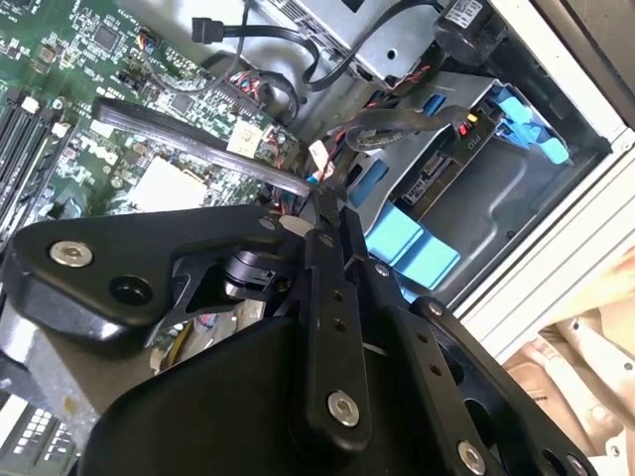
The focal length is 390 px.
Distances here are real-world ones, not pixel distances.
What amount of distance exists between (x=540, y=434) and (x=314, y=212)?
0.089 meters

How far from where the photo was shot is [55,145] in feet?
0.865

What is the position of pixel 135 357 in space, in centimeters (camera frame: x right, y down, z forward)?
(-3.1, 2.1, 6.8)

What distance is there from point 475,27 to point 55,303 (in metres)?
0.191

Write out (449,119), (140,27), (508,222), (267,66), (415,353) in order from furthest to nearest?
(267,66) → (140,27) → (508,222) → (449,119) → (415,353)

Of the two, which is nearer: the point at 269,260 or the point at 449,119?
the point at 269,260

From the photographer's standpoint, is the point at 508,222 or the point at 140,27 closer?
the point at 508,222

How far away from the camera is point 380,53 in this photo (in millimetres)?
212

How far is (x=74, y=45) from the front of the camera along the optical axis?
0.826 feet

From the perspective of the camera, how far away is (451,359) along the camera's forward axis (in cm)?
10.4

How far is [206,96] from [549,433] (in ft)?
0.899

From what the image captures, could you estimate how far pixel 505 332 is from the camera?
1.546 ft

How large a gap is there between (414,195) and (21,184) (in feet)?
0.860

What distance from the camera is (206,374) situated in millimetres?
66

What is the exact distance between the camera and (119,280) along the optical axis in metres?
0.070

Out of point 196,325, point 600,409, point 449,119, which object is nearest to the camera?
point 449,119

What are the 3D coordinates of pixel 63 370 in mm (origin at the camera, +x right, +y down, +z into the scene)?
(-39, 21, 61)

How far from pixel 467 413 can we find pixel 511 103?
0.147 m

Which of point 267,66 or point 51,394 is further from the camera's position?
point 267,66

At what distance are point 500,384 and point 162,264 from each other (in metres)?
0.081

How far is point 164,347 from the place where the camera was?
35.8 cm

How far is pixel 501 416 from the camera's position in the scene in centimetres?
8.7

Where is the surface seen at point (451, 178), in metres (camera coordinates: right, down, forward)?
(0.067, -0.029, 0.194)
